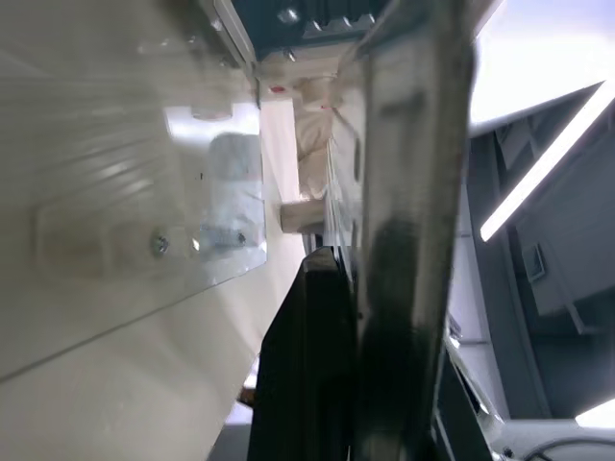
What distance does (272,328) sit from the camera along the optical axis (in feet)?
0.219

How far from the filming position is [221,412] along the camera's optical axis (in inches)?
9.28

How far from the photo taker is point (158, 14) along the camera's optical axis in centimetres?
17.7

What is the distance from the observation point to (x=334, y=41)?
28.8cm

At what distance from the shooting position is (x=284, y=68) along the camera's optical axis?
32.2 cm

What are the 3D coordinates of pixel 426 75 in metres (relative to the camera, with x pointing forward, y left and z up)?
(0.050, -0.016, 0.021)

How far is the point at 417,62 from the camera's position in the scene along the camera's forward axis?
0.168 feet

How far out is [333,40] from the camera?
0.943ft

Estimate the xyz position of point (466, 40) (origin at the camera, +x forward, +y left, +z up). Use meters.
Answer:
(0.046, -0.020, 0.024)

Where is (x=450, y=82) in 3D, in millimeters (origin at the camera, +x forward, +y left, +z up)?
(47, -18, 19)

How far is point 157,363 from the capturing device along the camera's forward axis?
16.9cm

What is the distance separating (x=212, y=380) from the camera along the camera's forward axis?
22.4 cm
